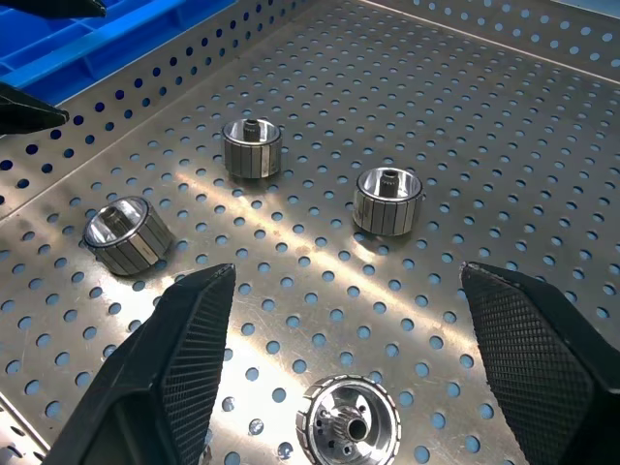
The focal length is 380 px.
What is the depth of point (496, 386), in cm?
8.5
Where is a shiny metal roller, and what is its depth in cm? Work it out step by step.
Position in the image: (253, 140)
Endpoints: (251, 119), (251, 177)
Span in pixels = 177 − 119 = 58 px
Physical span ≈ 3.8 cm
Depth = focal length × physical span / span in pixels = 380 × 3.8 / 58 = 24.9 cm
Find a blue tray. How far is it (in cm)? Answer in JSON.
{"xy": [132, 29], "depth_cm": 25.2}
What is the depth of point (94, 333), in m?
0.197
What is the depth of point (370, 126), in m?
0.296
